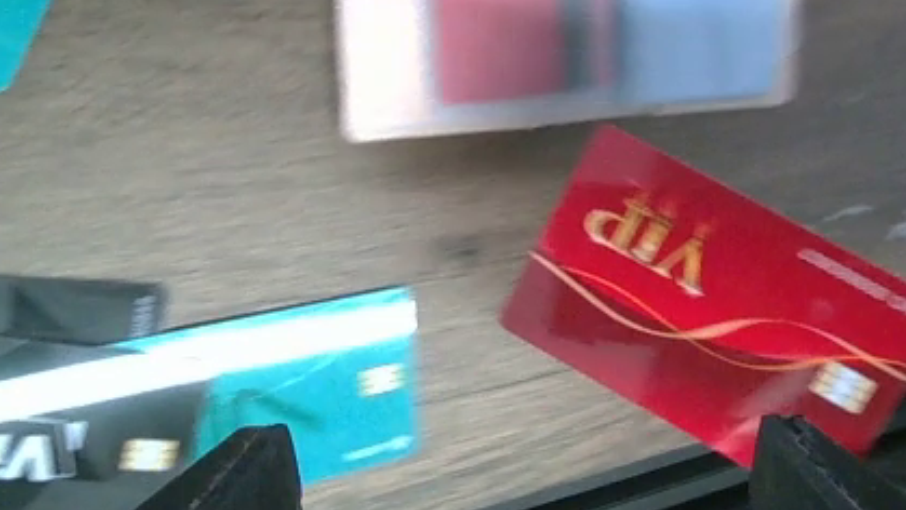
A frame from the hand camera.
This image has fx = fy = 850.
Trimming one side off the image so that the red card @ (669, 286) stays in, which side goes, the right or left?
left

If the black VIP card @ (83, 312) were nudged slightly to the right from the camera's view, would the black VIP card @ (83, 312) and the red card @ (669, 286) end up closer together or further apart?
closer together

